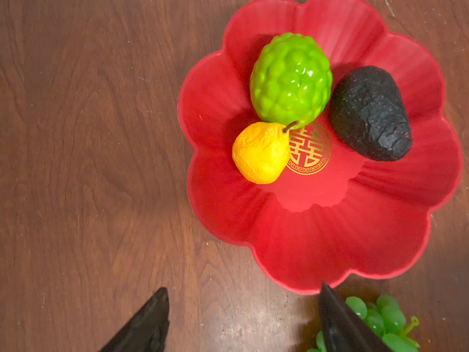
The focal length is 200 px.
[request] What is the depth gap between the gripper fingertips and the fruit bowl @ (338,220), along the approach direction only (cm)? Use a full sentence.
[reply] Projected onto the approach axis, the distance from the fingertips to the fruit bowl @ (338,220) comes to 10.3 cm.
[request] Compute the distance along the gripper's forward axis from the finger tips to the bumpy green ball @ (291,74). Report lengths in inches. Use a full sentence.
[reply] Moving straight along its axis, the tool tip reaches the level of the bumpy green ball @ (291,74) after 4.6 in.
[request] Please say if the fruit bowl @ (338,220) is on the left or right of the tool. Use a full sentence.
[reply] From the hand's current position, the fruit bowl @ (338,220) is to the right.
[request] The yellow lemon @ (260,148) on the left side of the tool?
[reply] nope
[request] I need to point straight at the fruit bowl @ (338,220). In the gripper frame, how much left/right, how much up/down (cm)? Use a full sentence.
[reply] The sideways and vertical offset from the gripper's axis to the fruit bowl @ (338,220) is 9.9 cm right and 3.9 cm down.
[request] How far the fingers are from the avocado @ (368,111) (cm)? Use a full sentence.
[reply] The straight-line distance between the gripper tips and the avocado @ (368,111) is 17.3 cm.
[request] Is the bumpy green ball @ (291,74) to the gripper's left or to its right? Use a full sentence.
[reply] With the gripper as reference, the bumpy green ball @ (291,74) sits to the right.
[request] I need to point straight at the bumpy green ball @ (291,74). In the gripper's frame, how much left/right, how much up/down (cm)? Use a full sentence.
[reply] To line the gripper up with the bumpy green ball @ (291,74) in its own frame, it should move 4.0 cm right and 8.8 cm up.
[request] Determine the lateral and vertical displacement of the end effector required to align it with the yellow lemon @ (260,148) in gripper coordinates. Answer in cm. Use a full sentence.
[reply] In the gripper's frame, pointing the fingers straight at the yellow lemon @ (260,148) calls for a shift of 1.5 cm right and 3.5 cm up.
